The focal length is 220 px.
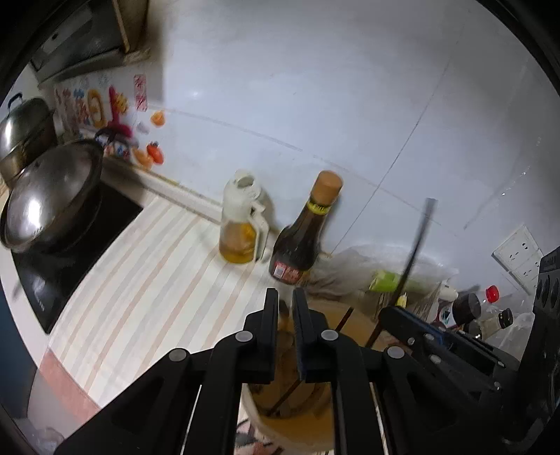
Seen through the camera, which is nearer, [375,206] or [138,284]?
[375,206]

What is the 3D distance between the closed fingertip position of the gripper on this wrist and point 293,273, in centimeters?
23.4

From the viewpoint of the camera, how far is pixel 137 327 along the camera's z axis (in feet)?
0.941

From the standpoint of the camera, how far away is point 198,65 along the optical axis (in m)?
0.221

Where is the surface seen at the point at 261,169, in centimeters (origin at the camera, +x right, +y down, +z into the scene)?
(-3.5, -11.0, 33.1)

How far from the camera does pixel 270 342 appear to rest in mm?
75

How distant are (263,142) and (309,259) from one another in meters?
0.198

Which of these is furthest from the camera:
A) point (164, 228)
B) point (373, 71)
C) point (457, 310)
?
point (164, 228)

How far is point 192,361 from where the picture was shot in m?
0.065

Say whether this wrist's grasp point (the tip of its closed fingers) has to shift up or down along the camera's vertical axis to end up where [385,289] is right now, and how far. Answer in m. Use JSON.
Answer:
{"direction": "down", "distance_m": 0.049}

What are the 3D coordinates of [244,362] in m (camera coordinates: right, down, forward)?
(-0.014, 0.045, 0.067)

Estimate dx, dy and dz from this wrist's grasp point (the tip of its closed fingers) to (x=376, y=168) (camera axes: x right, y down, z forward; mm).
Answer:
(126, -128, 127)

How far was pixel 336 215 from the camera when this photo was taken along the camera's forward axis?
343mm

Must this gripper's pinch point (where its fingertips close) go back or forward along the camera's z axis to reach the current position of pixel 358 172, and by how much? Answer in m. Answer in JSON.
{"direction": "forward", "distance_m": 0.143}

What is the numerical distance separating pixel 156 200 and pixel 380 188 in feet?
1.577

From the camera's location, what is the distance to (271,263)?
1.252 ft

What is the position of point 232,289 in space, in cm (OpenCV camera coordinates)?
(-9.3, 9.6, 38.0)

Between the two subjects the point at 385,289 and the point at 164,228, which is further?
the point at 164,228

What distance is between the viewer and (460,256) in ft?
0.938

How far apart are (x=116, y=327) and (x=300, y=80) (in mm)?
480

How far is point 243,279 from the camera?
1.299 feet

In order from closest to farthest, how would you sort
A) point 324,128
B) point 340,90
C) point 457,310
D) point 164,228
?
point 340,90 < point 324,128 < point 457,310 < point 164,228

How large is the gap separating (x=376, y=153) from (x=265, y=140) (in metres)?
0.157

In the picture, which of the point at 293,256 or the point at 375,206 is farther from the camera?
the point at 293,256

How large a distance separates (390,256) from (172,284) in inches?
15.53

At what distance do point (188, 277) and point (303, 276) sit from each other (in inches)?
8.43

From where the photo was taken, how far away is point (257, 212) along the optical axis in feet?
1.019
